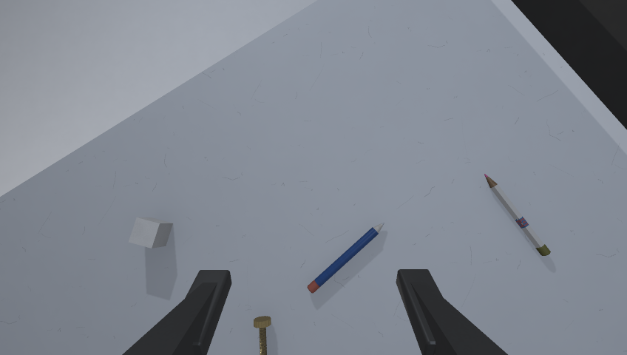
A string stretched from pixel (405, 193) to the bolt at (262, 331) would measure 228 mm.
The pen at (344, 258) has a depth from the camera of 319 mm.
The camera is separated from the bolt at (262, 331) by 309 mm.
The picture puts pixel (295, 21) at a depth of 378 mm.
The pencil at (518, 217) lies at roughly 318 mm from the camera.
